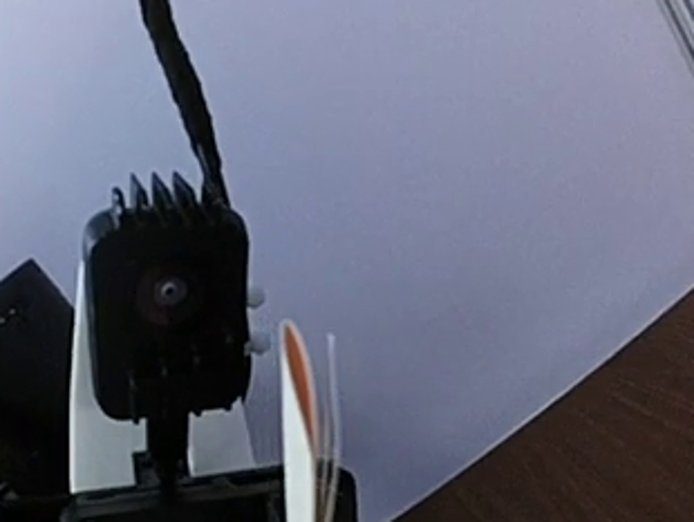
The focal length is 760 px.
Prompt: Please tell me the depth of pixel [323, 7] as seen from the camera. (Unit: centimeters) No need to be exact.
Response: 66 centimeters from the camera.

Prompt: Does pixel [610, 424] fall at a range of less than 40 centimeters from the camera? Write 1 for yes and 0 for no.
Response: 0

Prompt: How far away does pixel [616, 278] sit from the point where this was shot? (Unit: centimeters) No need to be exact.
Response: It's 78 centimeters away.

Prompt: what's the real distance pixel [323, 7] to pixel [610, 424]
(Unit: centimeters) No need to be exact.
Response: Somewhere around 45 centimeters.

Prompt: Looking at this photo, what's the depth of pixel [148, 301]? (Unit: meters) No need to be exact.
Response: About 0.16 meters.

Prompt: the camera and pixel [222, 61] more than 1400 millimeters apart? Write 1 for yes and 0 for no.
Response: 0

